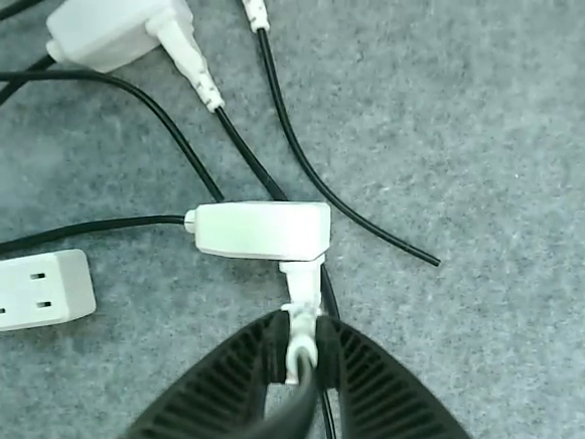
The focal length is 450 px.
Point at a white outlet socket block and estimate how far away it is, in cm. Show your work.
Pixel: (39, 291)
Opposite edges: (38, 255), (49, 324)
Size in the image = sqrt((49 - 38)**2 + (324 - 255)**2) = 70 px
Physical size ~ 2.8 cm
Distance from the camera = focal length * physical size / size in the image = 450 * 2.8 / 70 = 18.0 cm
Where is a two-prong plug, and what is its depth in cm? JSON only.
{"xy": [265, 229], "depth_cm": 16.6}
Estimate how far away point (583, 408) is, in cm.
19.2
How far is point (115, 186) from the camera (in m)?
0.199
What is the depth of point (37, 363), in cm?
20.7
